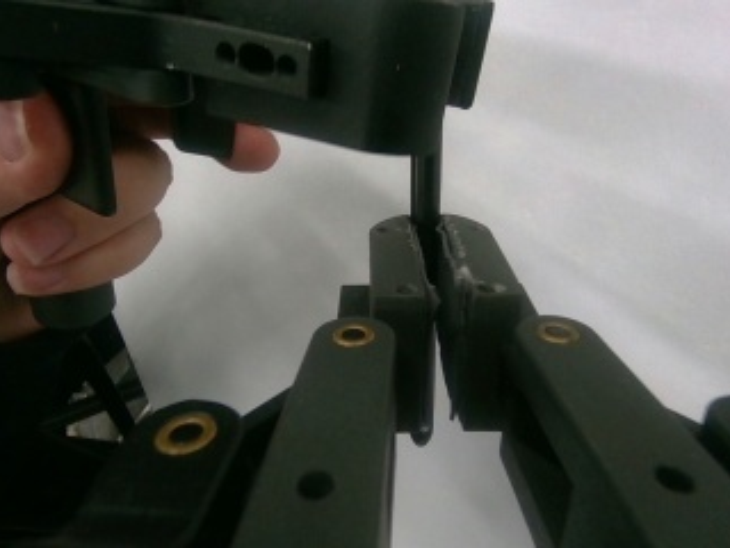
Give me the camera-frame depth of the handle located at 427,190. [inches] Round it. 4 in
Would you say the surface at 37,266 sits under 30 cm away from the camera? yes
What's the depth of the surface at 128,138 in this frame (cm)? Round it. 16 cm
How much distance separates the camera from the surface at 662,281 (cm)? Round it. 14 cm
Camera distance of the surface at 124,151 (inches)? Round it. 6 in
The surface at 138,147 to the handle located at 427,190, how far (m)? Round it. 0.10 m
